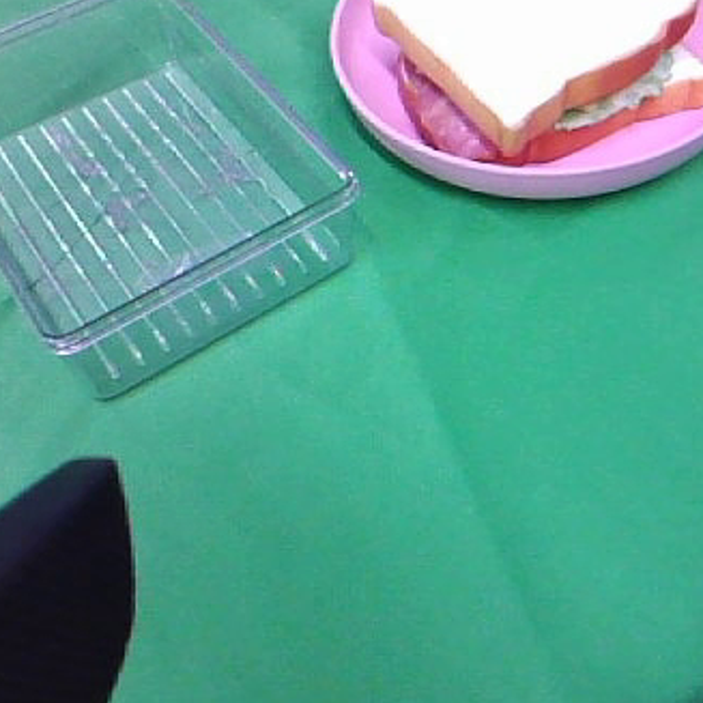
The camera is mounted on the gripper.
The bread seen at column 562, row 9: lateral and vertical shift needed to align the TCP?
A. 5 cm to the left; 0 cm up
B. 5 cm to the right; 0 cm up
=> B
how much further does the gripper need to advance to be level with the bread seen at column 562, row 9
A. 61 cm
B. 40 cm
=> B
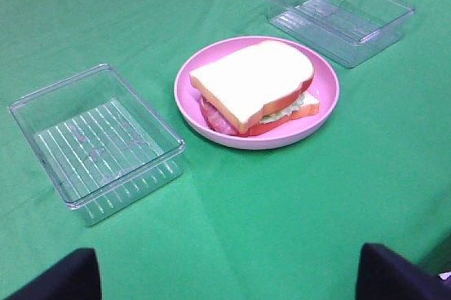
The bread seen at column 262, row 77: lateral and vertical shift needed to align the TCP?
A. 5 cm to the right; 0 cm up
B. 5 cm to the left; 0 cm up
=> A
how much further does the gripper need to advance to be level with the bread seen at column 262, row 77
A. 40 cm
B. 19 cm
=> A
